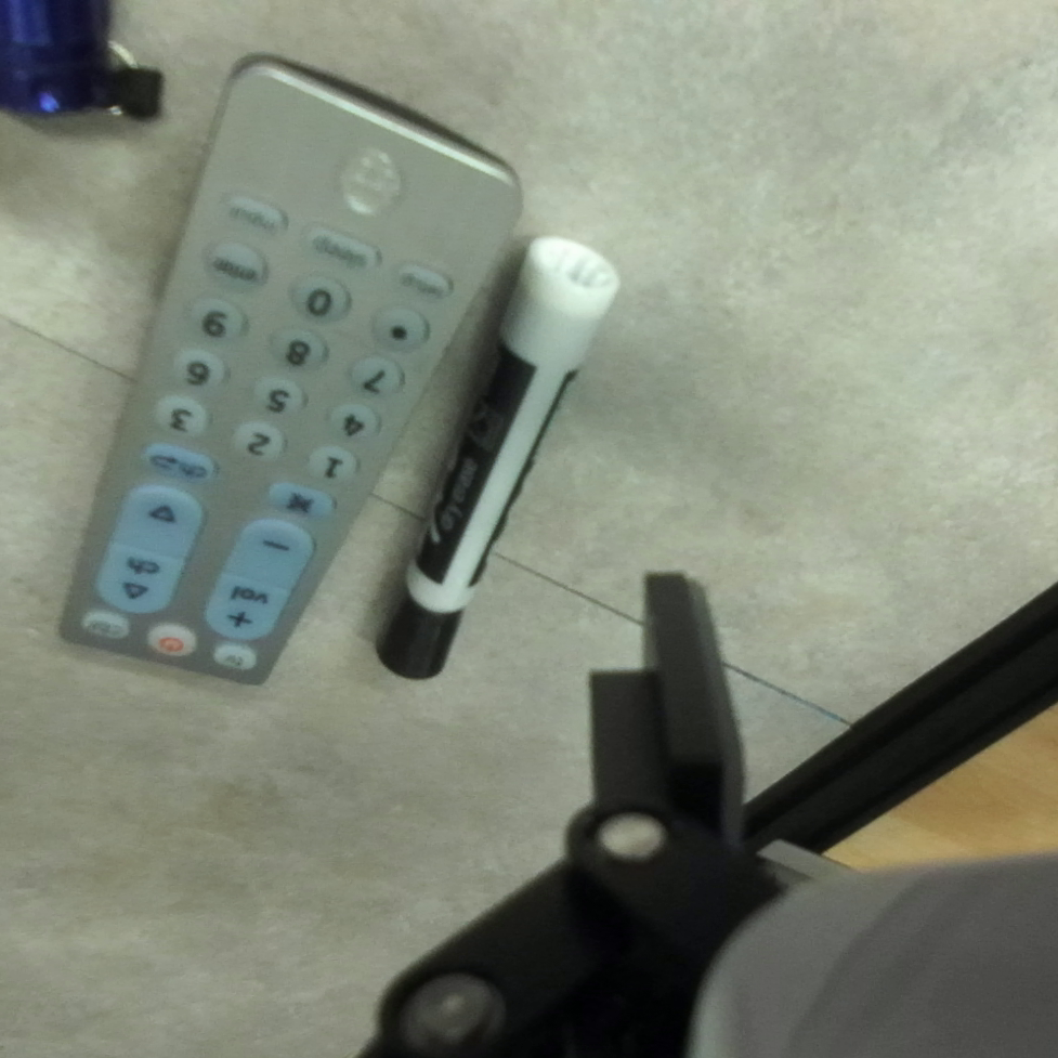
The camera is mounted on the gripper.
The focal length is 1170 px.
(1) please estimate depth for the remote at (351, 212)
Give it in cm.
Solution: 18.9 cm
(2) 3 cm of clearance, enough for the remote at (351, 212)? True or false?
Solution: False
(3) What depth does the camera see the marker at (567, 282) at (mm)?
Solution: 216 mm
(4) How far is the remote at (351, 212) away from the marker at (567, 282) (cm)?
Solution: 4.4 cm
